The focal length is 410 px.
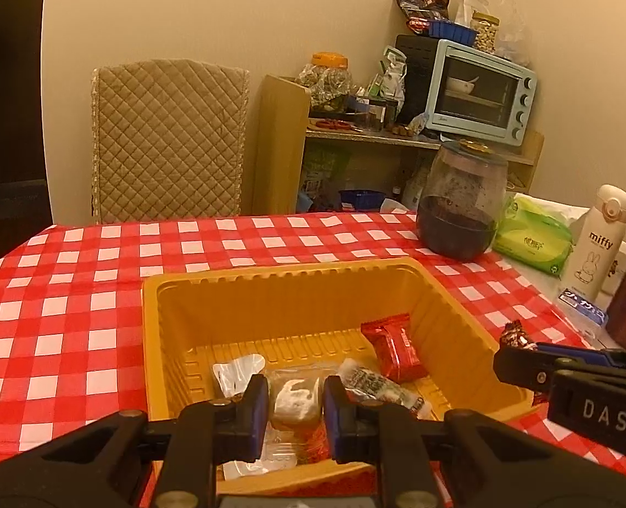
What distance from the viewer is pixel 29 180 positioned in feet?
7.96

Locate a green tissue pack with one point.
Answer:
[536,236]

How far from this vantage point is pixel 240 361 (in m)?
0.31

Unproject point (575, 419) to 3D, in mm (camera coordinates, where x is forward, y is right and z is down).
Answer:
(112, 92, 55)

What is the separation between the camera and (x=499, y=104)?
49.62 inches

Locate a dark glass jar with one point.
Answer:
[461,206]

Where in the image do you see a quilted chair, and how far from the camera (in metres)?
[168, 138], 1.030 metres

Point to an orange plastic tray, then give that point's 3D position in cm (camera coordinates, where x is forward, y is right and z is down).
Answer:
[286, 281], at (37.1, -2.4, 2.5)

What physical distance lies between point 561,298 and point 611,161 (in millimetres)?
852

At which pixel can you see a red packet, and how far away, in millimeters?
(393, 346), 347 millimeters

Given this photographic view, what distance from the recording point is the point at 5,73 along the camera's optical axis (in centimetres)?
200.6

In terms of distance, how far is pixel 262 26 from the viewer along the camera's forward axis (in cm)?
116.3

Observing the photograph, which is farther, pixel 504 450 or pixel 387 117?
pixel 387 117

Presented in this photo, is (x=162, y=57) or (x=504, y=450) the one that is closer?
(x=504, y=450)

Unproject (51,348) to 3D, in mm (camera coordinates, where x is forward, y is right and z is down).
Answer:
(315, -242, 84)

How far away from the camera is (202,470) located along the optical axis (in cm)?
6.5

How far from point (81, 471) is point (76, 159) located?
4.465 feet

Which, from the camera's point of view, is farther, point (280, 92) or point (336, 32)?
point (336, 32)

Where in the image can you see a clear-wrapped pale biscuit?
(292, 404)

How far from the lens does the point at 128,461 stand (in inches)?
2.86

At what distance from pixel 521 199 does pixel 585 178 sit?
73.2 cm

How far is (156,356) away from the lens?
253 mm

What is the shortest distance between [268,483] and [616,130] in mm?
1332
